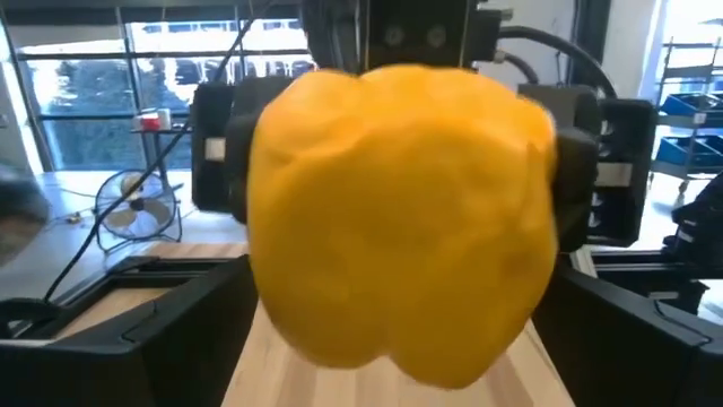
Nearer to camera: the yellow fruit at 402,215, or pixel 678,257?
The yellow fruit at 402,215

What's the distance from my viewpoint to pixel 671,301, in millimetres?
591mm

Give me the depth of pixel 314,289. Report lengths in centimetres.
7.5cm

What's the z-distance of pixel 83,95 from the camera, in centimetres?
407.3cm

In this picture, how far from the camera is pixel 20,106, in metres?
4.014m

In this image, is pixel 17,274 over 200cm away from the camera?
Yep

